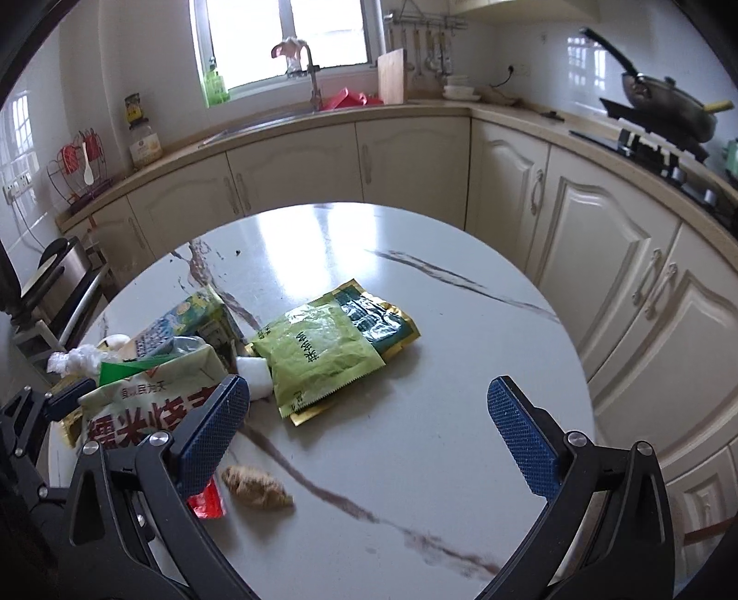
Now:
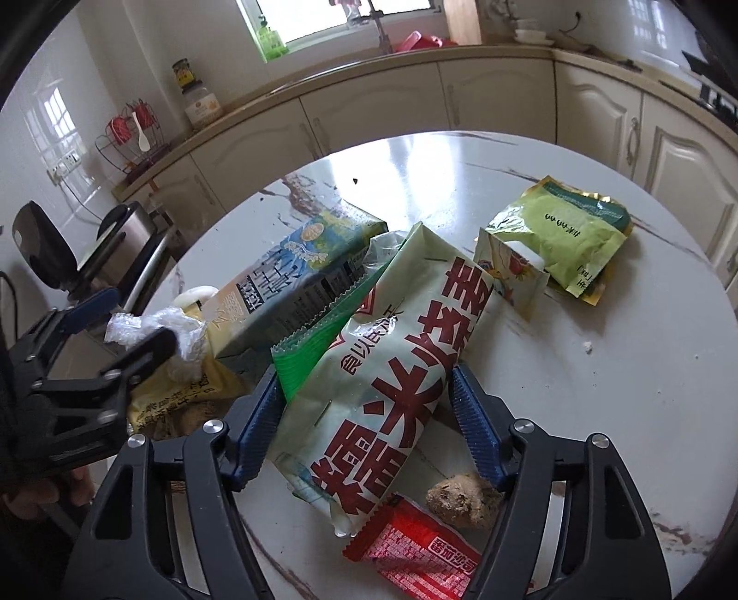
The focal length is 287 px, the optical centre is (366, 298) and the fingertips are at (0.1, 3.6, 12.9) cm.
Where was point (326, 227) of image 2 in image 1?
[191, 305]
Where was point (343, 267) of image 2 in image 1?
[194, 334]
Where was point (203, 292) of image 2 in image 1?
[119, 339]
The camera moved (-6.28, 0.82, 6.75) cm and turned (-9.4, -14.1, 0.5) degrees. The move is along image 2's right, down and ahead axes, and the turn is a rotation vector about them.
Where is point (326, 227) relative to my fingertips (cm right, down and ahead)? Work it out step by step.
In image 1: (191, 305)
Lens distortion: too large to triangulate
Estimated depth ≈ 15.2 cm
Right of the camera = (x - centre x) * depth / focal length = (326 - 366) * 15.2 / 287 = -2.1 cm
Down from the camera = (y - centre y) * depth / focal length = (227 - 298) * 15.2 / 287 = -3.8 cm
From the fingertips = (right, down, depth) - fingertips = (-2.1, -3.8, 15.2) - (0.1, 3.6, 12.9) = (-2.2, -7.4, 2.3) cm
Would closing now pinch that exact spot? no
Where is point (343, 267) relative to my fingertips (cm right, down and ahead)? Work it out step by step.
In image 1: (194, 334)
Lens distortion: too large to triangulate
Estimated depth ≈ 14.1 cm
Right of the camera = (x - centre x) * depth / focal length = (343 - 366) * 14.1 / 287 = -1.1 cm
Down from the camera = (y - centre y) * depth / focal length = (267 - 298) * 14.1 / 287 = -1.5 cm
From the fingertips = (right, down, depth) - fingertips = (-1.1, -1.5, 14.1) - (0.1, 3.6, 12.9) = (-1.2, -5.1, 1.2) cm
Would closing now pinch that exact spot? no
